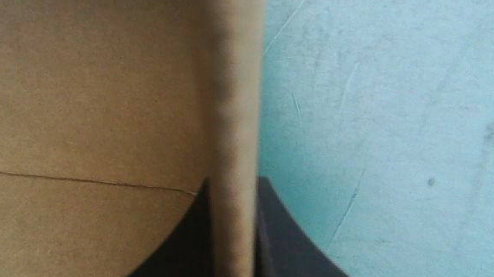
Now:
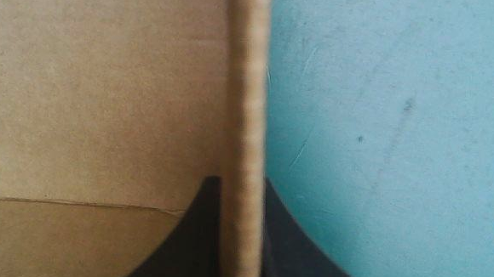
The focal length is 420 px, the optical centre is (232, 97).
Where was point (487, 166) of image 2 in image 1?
out of view
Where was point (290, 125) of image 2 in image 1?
[333, 169]
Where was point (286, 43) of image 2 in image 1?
[317, 61]
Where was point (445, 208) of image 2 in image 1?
out of view
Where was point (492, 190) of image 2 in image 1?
out of view
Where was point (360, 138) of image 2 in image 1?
[431, 182]
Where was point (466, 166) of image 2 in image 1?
out of view
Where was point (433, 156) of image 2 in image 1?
out of view
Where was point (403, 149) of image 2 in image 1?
[490, 192]
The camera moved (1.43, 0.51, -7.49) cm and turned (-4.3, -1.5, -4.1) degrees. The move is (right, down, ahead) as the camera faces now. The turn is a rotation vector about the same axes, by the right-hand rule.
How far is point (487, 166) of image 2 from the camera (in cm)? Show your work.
Same point in image 1: out of view, so can't triangulate
Depth ≈ 27.8 cm
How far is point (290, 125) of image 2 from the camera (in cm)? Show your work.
Same point in image 1: (333, 169)
Lens distortion: small
With the camera's turn undone = (333, 169) rotated by (4.3, 1.5, 4.1) degrees = (339, 145)
Disparity in x = 339 - 290 = 49 px
Pixels from centre = 339 - 232 = 107 px
Depth = (focal length × move right - pixels from centre × move ahead) / disparity = (420 × 1.43 - 107 × (-7.49)) / 49 = (600.6 - (-801.43)) / 49 = 1402.03 / 49 = 28.6 cm
